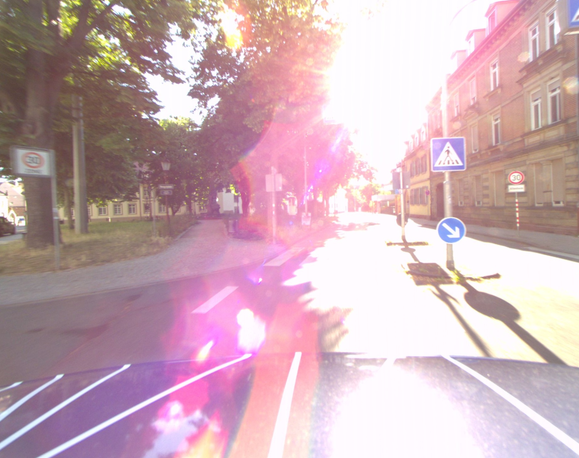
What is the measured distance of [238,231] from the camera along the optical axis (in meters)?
14.3

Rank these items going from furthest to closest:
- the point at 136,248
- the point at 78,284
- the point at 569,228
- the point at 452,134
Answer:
the point at 452,134, the point at 569,228, the point at 136,248, the point at 78,284

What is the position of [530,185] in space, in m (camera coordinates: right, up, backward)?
(12.36, 2.22, -14.08)

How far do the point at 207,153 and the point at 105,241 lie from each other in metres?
6.98

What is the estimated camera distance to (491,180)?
1763 centimetres

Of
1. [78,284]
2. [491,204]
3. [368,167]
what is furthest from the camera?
[368,167]

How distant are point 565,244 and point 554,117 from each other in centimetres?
649

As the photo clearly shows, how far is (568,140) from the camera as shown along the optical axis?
11199 millimetres

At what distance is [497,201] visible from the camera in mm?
17598

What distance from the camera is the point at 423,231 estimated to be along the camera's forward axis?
16617 millimetres

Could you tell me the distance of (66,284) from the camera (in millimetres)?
6727

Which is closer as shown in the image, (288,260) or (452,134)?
(288,260)

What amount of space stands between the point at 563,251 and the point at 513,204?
7164 mm

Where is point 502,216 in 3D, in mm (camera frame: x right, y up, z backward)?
(12786, 789, -16668)

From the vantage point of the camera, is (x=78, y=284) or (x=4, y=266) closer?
(x=78, y=284)

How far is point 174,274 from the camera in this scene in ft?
25.3

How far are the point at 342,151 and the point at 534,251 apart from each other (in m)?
16.9

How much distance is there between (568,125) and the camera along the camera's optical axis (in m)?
11.5

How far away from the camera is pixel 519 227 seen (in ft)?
49.2

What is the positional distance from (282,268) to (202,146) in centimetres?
944

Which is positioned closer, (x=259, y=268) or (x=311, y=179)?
(x=259, y=268)

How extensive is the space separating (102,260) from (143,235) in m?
6.86

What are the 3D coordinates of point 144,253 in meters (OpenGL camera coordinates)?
(-4.85, -0.79, -9.84)
